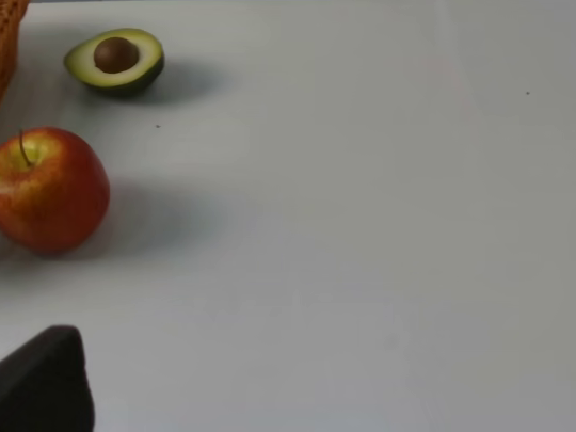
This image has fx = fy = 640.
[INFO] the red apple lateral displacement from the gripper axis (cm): 17.3 left
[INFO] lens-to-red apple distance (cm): 40.9
